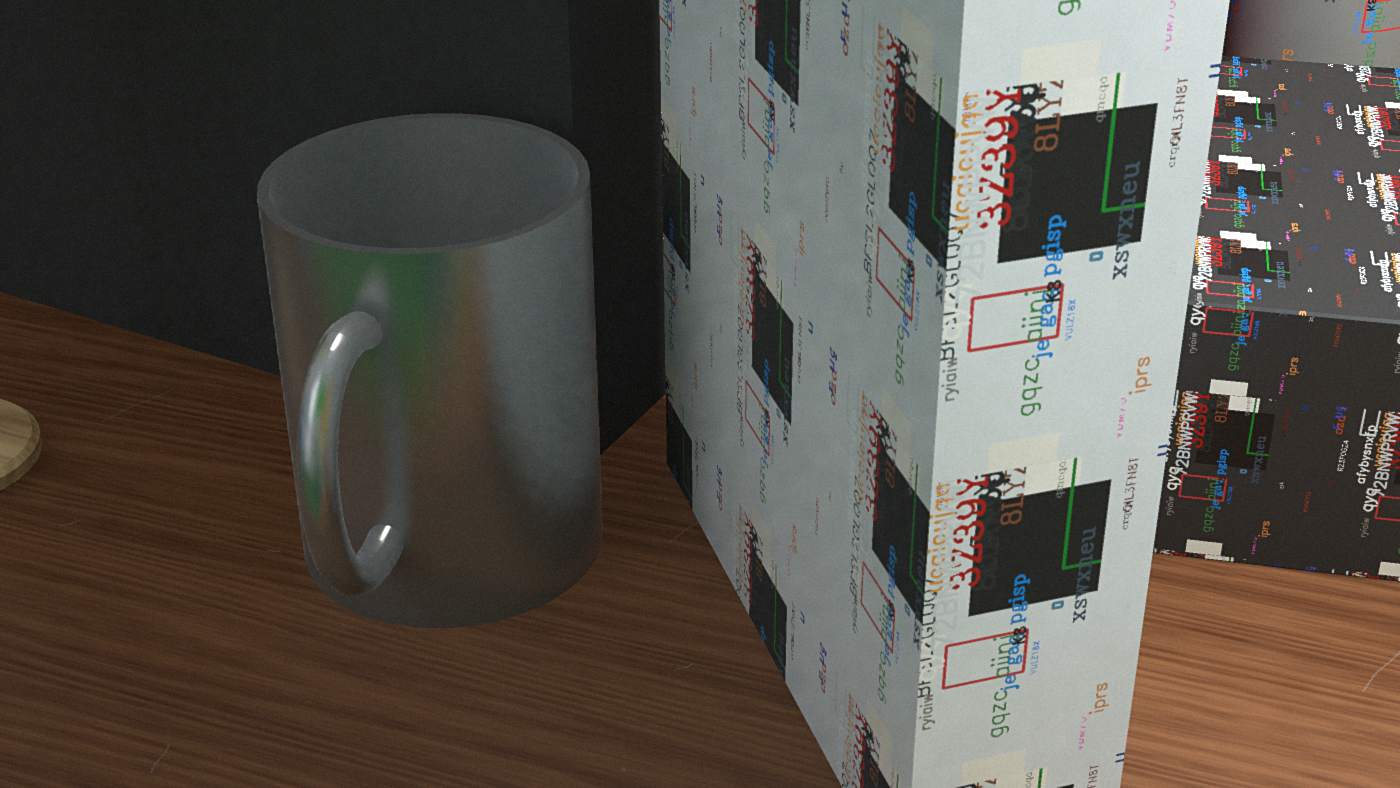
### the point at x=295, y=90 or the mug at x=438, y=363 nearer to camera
the mug at x=438, y=363

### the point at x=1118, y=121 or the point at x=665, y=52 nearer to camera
the point at x=1118, y=121

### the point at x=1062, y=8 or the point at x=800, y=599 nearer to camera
the point at x=1062, y=8

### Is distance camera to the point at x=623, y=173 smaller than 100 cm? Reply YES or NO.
YES

